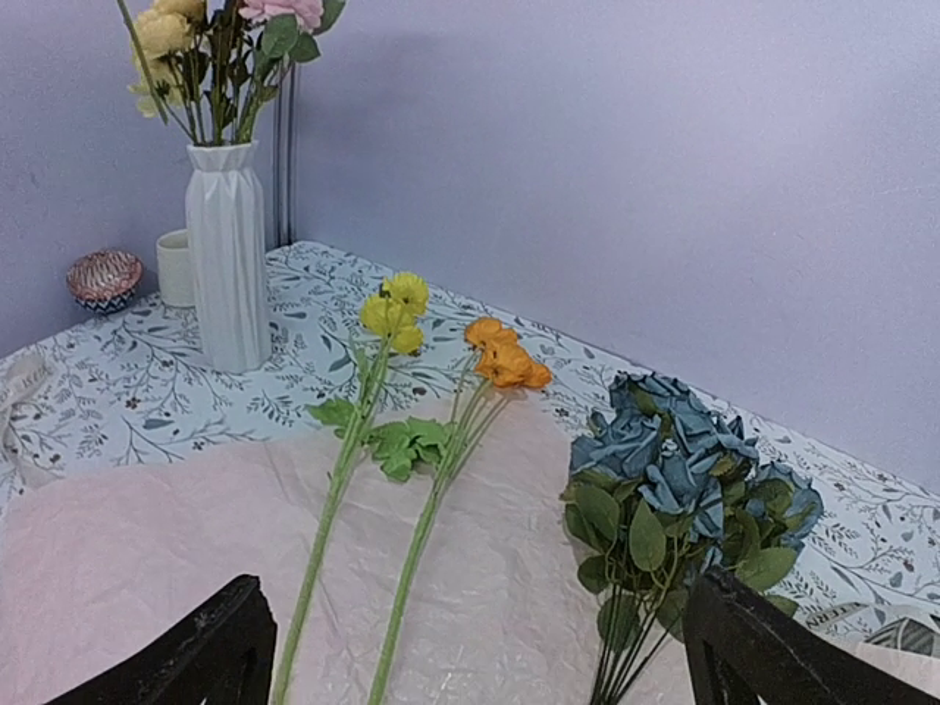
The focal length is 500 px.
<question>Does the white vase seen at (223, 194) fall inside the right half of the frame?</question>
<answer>no</answer>
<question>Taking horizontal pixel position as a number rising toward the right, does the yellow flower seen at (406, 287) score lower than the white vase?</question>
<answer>no</answer>
